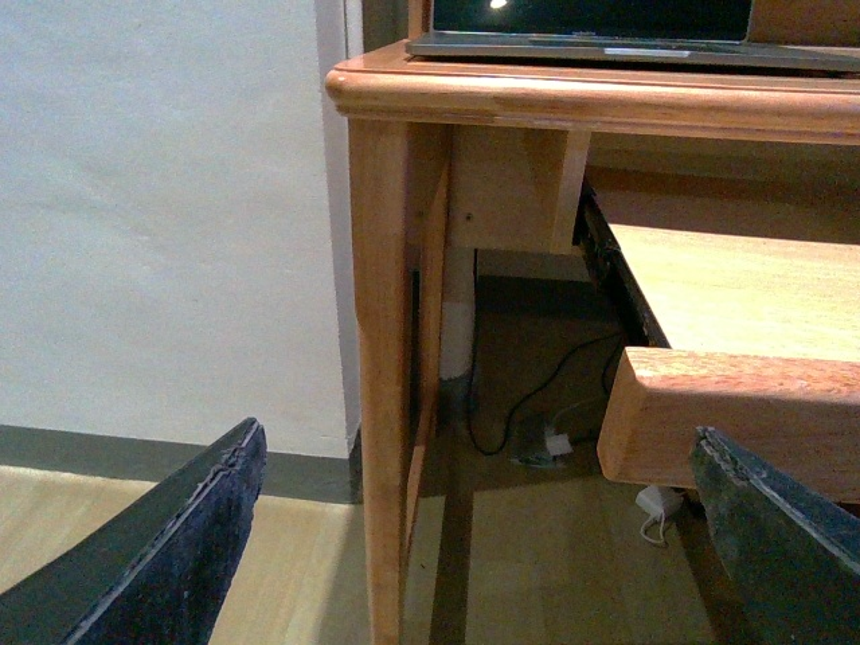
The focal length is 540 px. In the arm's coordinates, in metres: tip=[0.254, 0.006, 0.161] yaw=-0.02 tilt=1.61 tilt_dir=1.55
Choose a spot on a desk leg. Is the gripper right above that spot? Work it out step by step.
Desk leg: at (383, 403)
Spot straight below the gripper: (461, 597)
Error right in the image ≈ -0.039 m
Error up in the image ≈ 0.275 m
Image right, in the arm's axes = (cos(yaw), sin(yaw)) = (cos(-0.02), sin(-0.02)) = (1.000, -0.020)
Image up, in the arm's axes = (-sin(yaw), cos(yaw)) = (0.020, 1.000)
Move = error right * image right + error up * image up = -0.039 * (1.000, -0.020) + 0.275 * (0.020, 1.000) = (-0.034, 0.276) m
Target = tip + move = (0.254, 0.006) + (-0.034, 0.276) = (0.220, 0.282) m
Length of the move = sqrt((-0.034)^2 + 0.276^2) = 0.278 m
Lined up (within 0.02 m)? 0.278 >= 0.02, so no
